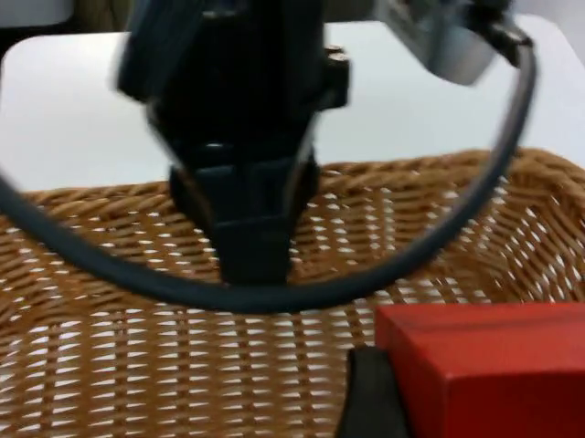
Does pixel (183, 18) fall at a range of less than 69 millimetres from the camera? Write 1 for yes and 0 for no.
0
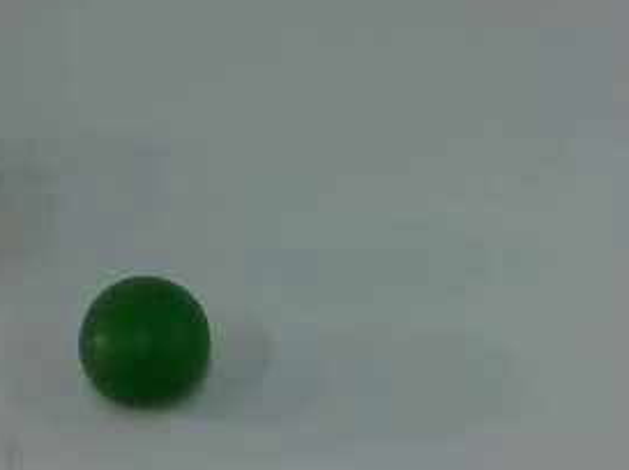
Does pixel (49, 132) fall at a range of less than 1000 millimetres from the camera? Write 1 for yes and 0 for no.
1
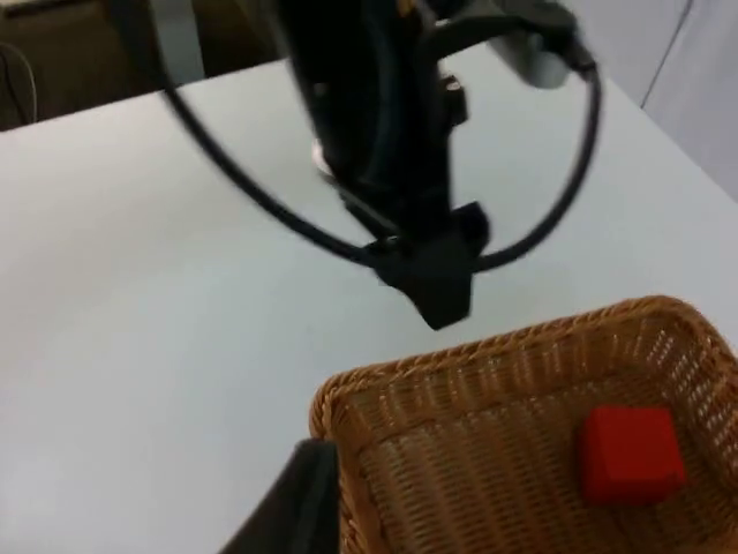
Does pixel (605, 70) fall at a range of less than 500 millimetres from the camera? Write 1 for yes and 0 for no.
0
